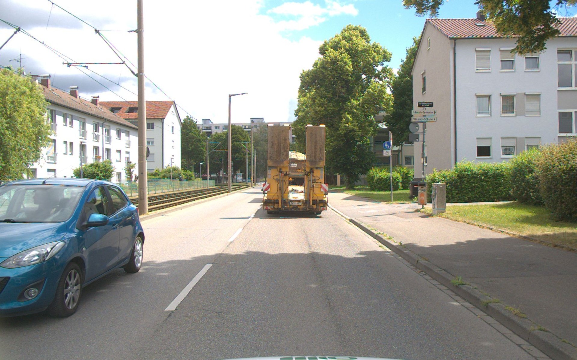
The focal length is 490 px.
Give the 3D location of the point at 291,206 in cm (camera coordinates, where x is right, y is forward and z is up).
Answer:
(-8, 1870, -108)

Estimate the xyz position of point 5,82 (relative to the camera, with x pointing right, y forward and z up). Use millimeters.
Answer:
(-17742, 29892, 5528)

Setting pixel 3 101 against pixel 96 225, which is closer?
pixel 96 225

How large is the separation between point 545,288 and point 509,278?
68 cm

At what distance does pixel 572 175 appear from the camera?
1262 centimetres

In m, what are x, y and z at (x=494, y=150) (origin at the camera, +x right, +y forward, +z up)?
(12.39, 29.81, 1.56)

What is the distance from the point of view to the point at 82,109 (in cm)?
5442

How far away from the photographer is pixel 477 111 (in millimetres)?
29828

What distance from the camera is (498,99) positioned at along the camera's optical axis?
97.8 ft

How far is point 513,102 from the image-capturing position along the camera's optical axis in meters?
30.1

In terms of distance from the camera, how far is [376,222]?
15.6 meters

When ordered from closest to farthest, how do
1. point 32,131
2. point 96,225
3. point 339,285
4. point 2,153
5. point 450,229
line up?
point 96,225
point 339,285
point 450,229
point 2,153
point 32,131

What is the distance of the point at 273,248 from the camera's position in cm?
1049

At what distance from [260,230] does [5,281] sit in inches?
366

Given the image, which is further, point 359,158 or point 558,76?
point 359,158

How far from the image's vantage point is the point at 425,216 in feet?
55.4

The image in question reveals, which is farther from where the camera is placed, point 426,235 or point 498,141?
point 498,141

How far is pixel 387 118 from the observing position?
176 ft

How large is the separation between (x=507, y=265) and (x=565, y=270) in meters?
0.83

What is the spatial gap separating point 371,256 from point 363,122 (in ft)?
132

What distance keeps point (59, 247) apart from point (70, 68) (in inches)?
617

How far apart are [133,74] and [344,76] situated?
31.6 meters

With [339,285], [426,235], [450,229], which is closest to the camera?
[339,285]
